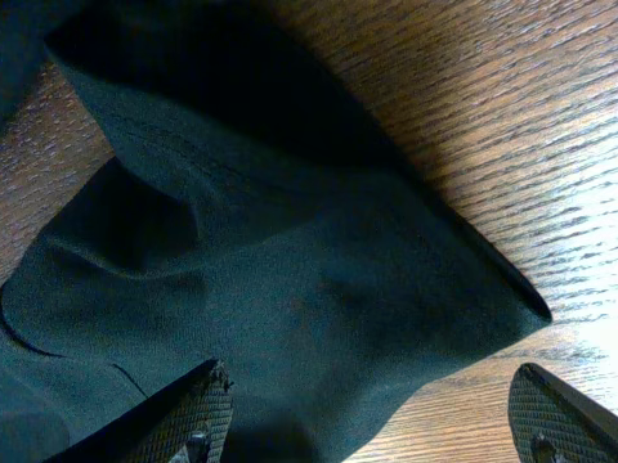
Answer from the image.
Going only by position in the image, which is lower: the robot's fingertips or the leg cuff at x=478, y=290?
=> the robot's fingertips
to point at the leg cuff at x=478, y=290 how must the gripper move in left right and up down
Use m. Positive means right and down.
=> (+0.03, -0.01)
